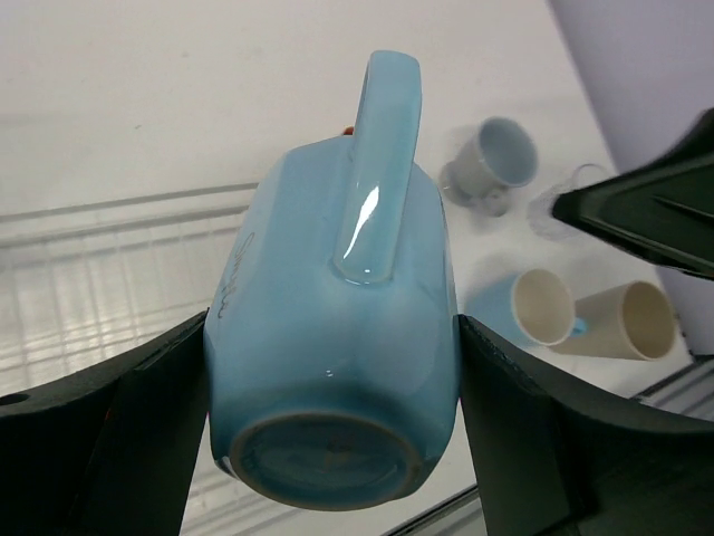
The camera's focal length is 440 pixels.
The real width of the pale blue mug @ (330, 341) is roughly 6.7 centimetres.
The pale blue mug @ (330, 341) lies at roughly 9.7 centimetres from the camera.
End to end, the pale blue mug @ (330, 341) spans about 11.6 centimetres.
